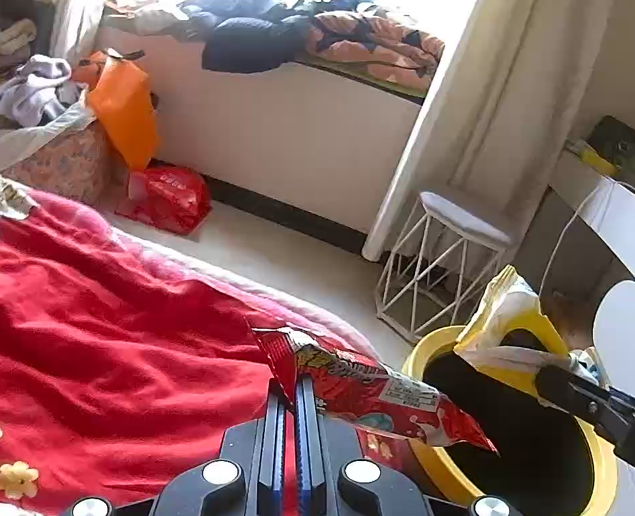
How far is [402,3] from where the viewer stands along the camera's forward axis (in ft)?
4.386

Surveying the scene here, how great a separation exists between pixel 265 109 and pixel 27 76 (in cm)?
88.7

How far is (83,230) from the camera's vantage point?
1.244ft

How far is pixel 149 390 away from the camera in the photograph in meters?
0.264

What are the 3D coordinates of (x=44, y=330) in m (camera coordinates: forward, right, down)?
(0.256, -0.203, 0.051)

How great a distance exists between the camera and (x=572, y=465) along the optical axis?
35.5 cm

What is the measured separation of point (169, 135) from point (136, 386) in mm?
1525

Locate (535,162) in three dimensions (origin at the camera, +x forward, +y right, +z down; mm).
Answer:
(1247, 745, -338)

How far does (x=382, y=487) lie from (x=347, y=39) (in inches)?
58.38

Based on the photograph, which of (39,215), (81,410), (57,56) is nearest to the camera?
(81,410)

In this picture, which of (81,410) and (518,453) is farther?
(518,453)

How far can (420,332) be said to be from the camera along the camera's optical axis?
1.285 metres

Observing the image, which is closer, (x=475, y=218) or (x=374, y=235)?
(x=475, y=218)

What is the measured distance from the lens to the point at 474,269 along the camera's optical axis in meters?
1.256

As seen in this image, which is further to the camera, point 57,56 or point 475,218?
point 57,56

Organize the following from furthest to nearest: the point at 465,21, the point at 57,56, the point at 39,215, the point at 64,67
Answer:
1. the point at 57,56
2. the point at 64,67
3. the point at 465,21
4. the point at 39,215

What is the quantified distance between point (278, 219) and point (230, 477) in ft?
5.282

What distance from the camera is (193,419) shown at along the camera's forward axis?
0.852 ft

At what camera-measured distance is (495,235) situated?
106.6 cm

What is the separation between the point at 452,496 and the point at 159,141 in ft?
5.506

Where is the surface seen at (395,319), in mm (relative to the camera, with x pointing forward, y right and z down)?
(1327, 258, 198)

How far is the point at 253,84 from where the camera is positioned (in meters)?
1.434

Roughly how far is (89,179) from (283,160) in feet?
2.377
